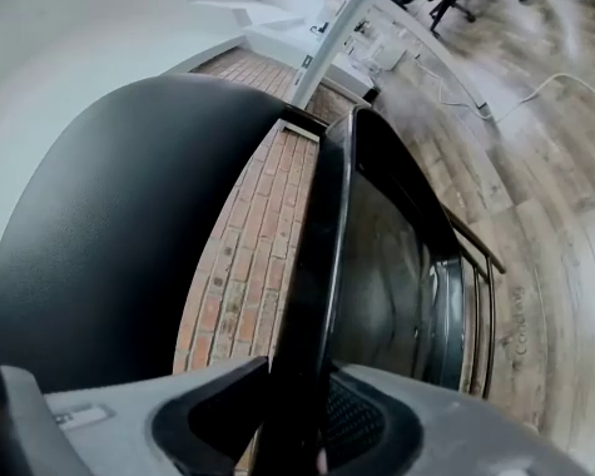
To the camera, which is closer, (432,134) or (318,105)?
(432,134)

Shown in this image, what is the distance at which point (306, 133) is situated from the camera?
3.335 feet

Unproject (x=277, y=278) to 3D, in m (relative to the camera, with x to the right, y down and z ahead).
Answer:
(-0.069, 0.140, 0.639)

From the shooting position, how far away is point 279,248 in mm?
692

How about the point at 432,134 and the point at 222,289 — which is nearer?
the point at 222,289

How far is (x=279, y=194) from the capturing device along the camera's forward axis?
79.8cm

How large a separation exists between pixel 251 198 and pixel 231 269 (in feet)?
0.977

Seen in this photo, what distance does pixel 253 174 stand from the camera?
2.584 ft

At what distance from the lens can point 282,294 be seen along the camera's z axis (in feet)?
2.048

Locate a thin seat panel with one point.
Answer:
(322, 293)

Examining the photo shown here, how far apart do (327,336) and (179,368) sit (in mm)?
562

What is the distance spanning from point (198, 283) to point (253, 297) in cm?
17.9

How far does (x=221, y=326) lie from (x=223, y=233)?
306mm

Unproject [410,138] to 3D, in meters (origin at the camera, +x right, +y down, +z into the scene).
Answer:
(0.734, -0.670, 1.095)

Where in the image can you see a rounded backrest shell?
(100, 229)

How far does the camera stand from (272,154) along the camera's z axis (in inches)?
34.83

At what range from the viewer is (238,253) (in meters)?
0.620

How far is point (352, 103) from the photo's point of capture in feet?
5.526
